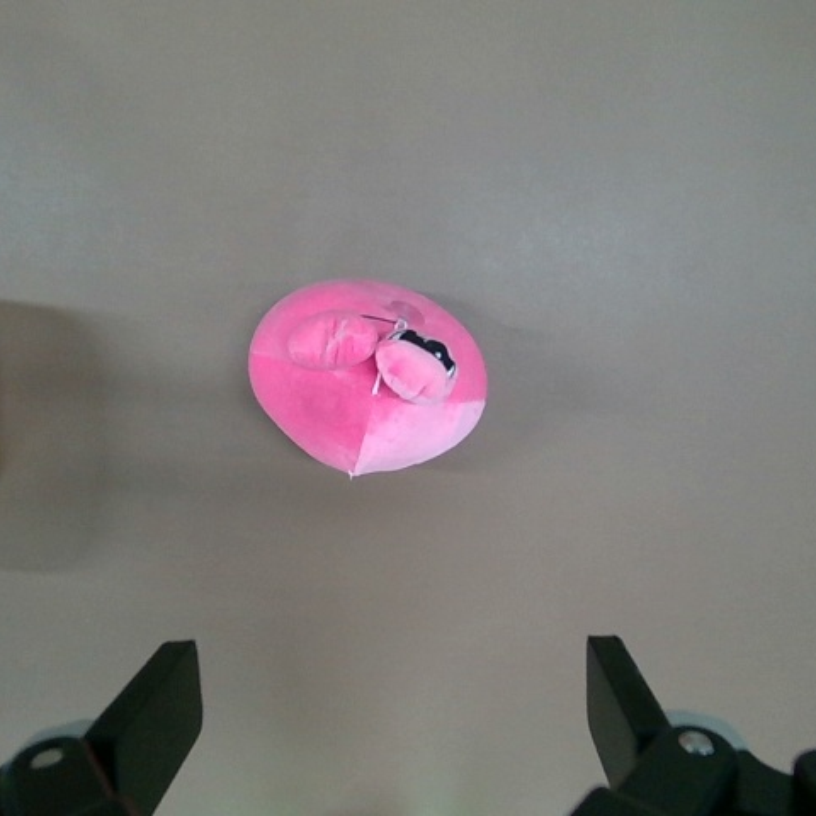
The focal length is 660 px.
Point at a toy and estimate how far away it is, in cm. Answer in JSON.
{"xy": [368, 373], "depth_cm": 45.1}
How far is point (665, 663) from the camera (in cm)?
64.7
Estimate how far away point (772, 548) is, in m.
0.627
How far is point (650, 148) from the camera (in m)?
0.569
